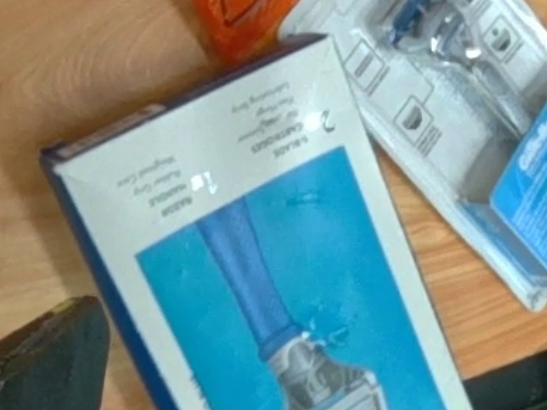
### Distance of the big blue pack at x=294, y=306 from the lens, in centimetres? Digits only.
35.3

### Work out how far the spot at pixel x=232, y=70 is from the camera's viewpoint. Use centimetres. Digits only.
33.9

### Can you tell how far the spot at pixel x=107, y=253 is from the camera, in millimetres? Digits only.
316

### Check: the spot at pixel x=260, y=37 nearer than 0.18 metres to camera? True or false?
False.

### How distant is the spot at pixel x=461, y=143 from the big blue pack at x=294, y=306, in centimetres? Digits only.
11.9

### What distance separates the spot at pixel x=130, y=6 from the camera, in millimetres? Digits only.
347

